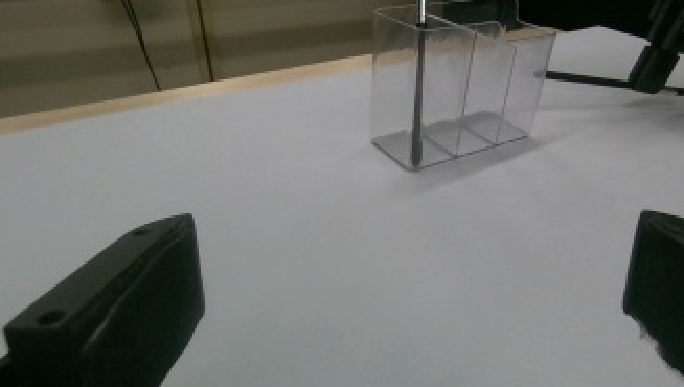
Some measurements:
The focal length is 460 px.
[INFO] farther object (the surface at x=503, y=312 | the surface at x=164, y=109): the surface at x=164, y=109
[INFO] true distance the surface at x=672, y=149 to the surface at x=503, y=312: 10.0 inches
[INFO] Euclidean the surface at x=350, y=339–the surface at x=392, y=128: 6.7 inches
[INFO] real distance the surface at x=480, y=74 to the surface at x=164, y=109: 10.9 inches
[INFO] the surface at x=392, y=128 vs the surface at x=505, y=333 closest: the surface at x=505, y=333
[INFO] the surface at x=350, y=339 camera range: 8.2 inches
